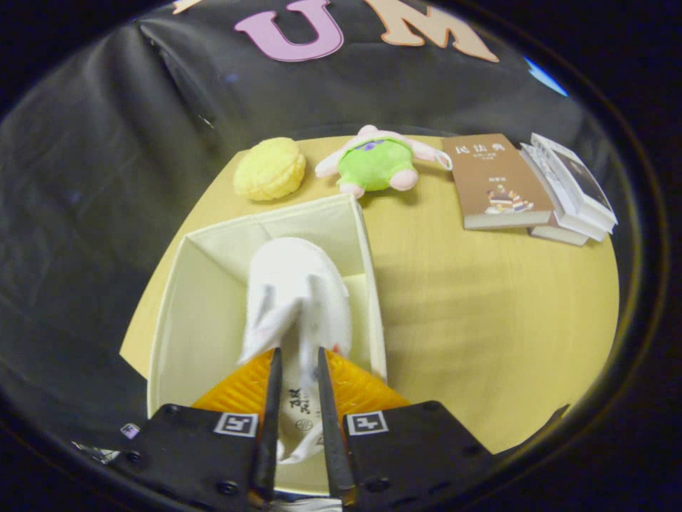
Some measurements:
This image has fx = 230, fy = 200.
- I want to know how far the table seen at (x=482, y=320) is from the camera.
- The table seen at (x=482, y=320) sits about 26 cm away.
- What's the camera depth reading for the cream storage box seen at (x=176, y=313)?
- The cream storage box seen at (x=176, y=313) sits about 17 cm away.
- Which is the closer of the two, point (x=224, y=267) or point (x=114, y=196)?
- I'd say point (x=224, y=267).
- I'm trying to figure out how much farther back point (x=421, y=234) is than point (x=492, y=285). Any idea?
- By about 7 cm.
